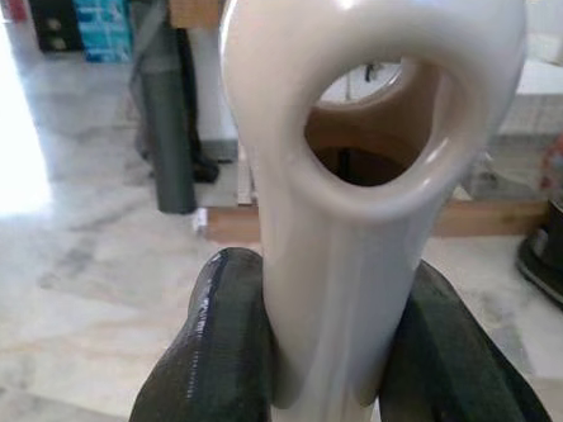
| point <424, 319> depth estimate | 7.3cm |
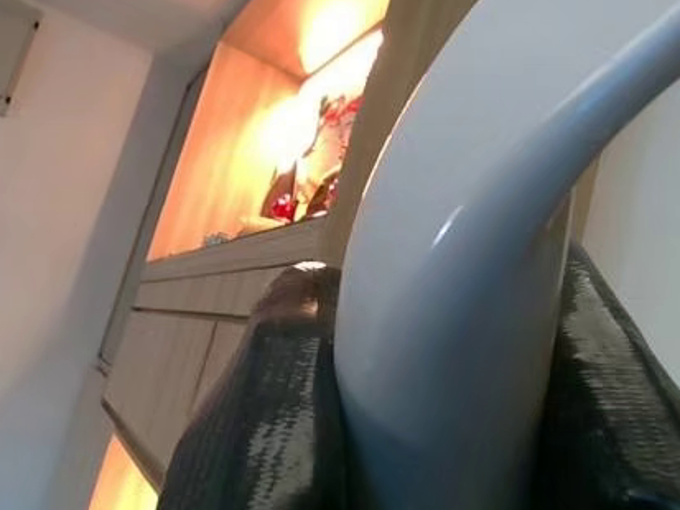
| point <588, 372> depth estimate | 6.3cm |
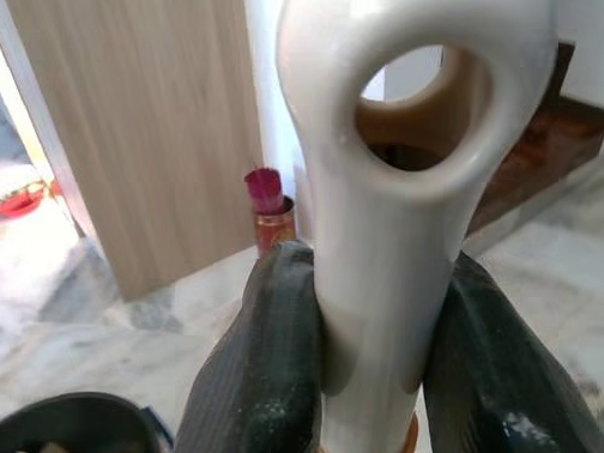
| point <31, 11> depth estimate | 87.3cm |
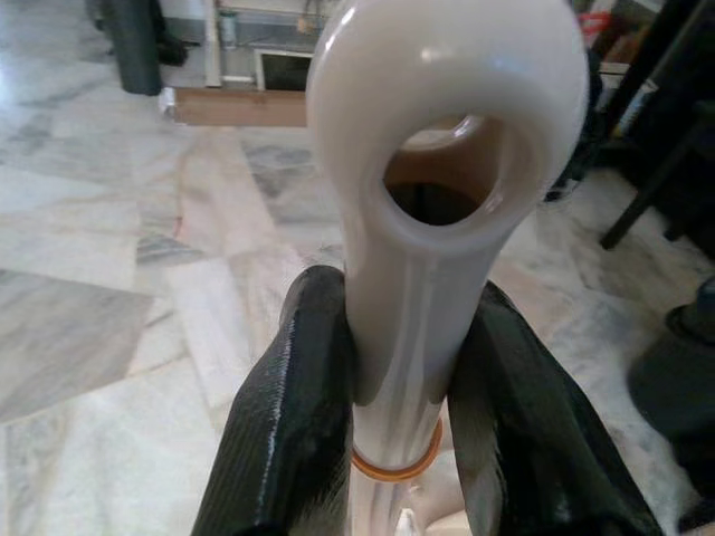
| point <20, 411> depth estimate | 77.1cm |
